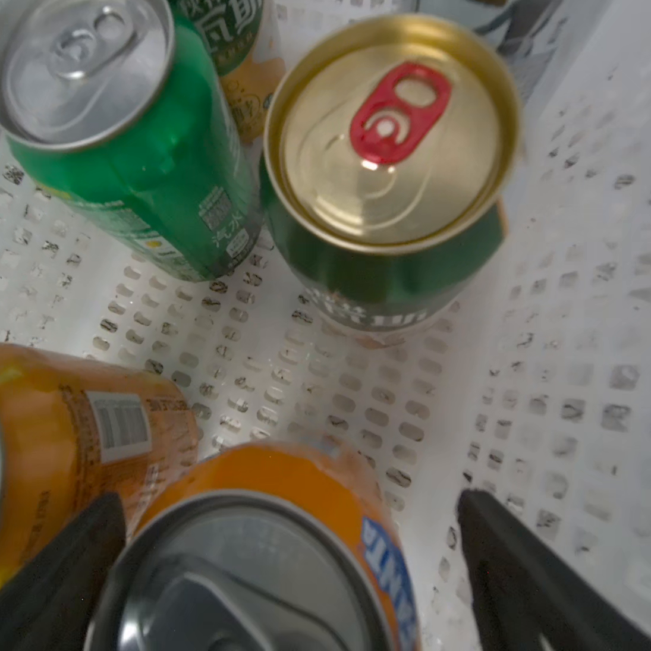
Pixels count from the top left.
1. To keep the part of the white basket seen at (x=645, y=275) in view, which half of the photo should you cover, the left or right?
left
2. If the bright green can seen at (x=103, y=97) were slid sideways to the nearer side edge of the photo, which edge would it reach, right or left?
left
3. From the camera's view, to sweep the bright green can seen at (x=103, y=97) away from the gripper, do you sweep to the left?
yes
